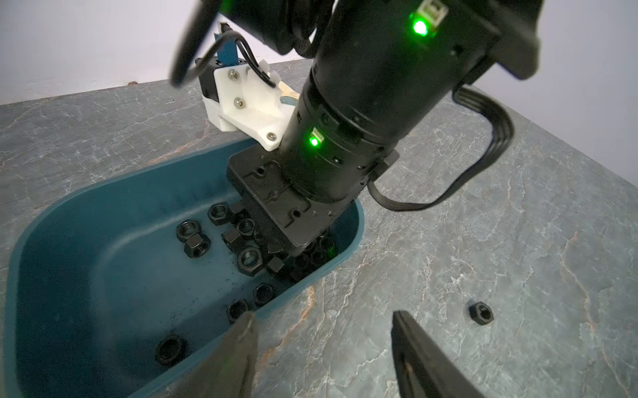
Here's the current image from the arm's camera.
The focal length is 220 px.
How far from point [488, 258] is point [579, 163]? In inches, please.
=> Approximately 13.7 in.
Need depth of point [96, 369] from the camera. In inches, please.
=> Approximately 6.5 in.
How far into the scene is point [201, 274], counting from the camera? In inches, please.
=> Point [201, 274] sits about 8.6 in away.
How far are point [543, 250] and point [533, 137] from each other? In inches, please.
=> Just about 11.1 in.
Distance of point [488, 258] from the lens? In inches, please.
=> Looks like 10.8 in.
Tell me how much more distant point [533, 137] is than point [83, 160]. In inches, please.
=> Something like 7.0 in.
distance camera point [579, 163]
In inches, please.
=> I'd say 16.7 in.
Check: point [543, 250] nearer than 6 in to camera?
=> No
